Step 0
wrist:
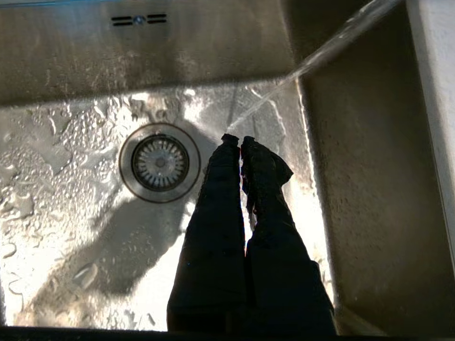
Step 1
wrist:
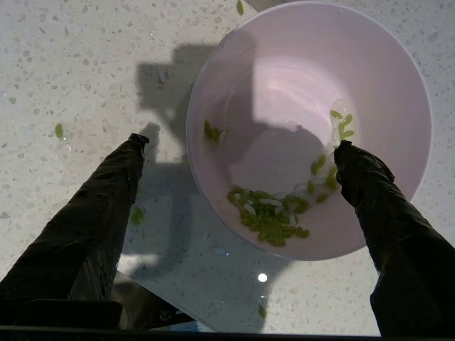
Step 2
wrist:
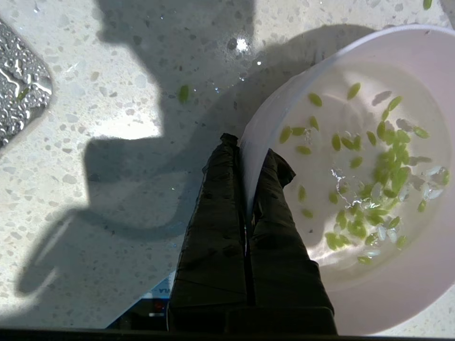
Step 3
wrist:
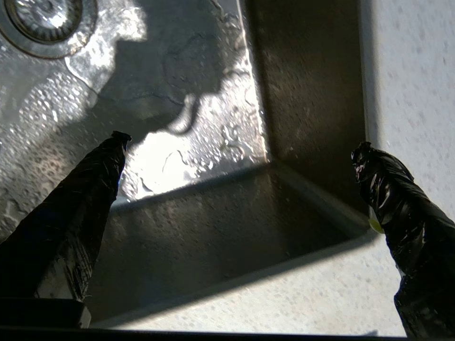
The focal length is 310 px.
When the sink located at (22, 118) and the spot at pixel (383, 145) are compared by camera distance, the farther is the sink located at (22, 118).
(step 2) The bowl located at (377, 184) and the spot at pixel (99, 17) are 6.3 inches apart.
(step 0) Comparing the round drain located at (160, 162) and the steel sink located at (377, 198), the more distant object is the round drain.
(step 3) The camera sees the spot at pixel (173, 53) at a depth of 14.9 inches.
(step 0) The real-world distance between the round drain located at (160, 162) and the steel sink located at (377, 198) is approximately 10.8 inches.
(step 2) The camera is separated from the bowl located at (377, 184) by 6.8 inches.
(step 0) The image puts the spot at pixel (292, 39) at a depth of 13.7 inches.
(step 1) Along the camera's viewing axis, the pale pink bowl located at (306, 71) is 7.7 inches out.
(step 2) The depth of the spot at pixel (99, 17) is 5.0 inches.
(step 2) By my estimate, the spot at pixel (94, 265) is 6.0 inches from the camera.
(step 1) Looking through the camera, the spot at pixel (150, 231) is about 7.3 inches away.
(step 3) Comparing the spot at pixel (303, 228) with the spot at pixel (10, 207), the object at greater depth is the spot at pixel (10, 207).
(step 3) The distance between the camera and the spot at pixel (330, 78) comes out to 10.5 inches.
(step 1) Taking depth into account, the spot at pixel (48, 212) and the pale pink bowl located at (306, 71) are 6.9 inches apart.
